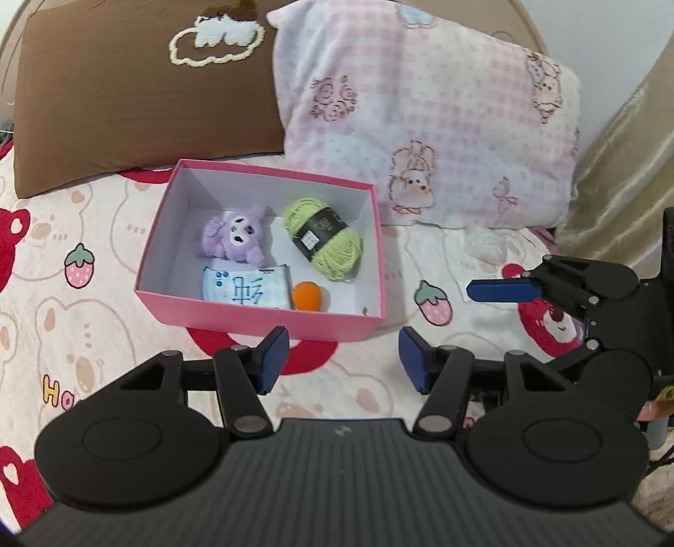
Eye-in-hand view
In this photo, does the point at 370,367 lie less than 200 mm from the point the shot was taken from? no
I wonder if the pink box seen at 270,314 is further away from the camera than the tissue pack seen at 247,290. no
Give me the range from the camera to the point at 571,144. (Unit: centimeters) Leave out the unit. 51.8
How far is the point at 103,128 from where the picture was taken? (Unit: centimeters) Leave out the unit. 38.6
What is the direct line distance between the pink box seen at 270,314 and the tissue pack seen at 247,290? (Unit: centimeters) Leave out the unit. 10.0
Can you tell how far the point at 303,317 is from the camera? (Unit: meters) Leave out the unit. 0.338
